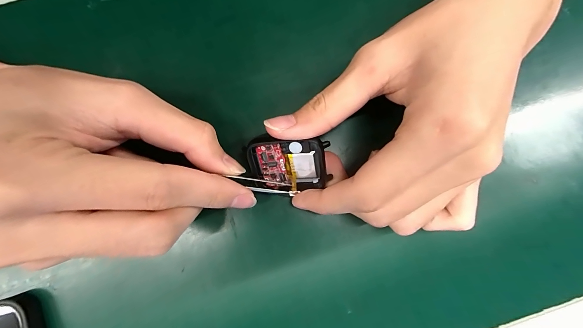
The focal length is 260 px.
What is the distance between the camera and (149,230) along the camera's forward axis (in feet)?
0.358

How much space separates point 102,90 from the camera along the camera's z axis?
0.383 ft

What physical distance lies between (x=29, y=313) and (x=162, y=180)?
0.423ft

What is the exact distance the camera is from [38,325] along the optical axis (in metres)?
0.151

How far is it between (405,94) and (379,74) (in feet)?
0.055

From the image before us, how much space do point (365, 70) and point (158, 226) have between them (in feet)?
0.389

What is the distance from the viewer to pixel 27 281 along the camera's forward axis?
6.21 inches

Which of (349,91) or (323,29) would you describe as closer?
(349,91)

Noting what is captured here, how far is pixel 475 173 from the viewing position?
112 millimetres

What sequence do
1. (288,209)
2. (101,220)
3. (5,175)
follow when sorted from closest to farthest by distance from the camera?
(5,175) → (101,220) → (288,209)

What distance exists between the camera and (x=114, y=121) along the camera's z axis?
11.7cm

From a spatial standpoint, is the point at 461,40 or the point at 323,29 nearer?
the point at 461,40

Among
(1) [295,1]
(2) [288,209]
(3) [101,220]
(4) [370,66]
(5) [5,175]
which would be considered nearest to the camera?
(5) [5,175]

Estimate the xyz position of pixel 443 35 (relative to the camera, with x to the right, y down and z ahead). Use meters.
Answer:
(0.068, -0.058, 0.118)

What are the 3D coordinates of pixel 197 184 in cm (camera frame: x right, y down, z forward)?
(-4.4, 1.0, 12.3)

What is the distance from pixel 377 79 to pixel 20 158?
0.465ft

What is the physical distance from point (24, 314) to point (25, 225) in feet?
0.325

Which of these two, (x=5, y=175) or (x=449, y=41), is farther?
(x=449, y=41)

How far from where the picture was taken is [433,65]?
113mm

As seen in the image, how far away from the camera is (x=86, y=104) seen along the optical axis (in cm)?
11.3

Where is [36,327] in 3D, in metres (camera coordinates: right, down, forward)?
(-0.146, 0.093, 0.149)

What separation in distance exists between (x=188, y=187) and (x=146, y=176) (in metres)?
0.018

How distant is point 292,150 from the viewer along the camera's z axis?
143 millimetres
